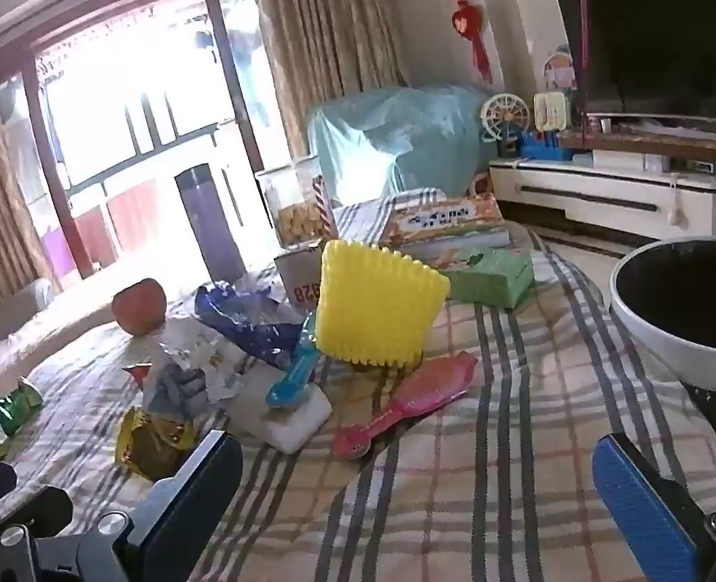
Tell me the distance from the viewpoint to pixel (384, 62).
A) 433 cm
B) 269 cm
-> B
What is the distance between pixel (475, 22) and pixel (211, 81), measured point to point?
A) 1914 cm
B) 271 cm
C) 997 cm
D) 519 cm
-> B
Give me the range from the camera to pixel (211, 81).
A) 185 cm
B) 354 cm
C) 1298 cm
D) 678 cm
-> B
What's farther from the viewpoint: pixel (463, 139) or pixel (687, 170)?
A) pixel (687, 170)
B) pixel (463, 139)
-> B
how far between pixel (463, 139) and pixel (353, 20)
A) 85 cm
B) 139 cm
-> B
Depth difference? pixel (353, 20) vs. pixel (398, 438).
A) 223 cm
B) 484 cm
-> A
How far away does pixel (475, 22) sit from the point where this was shot?
A) 300 cm
B) 187 cm
-> B
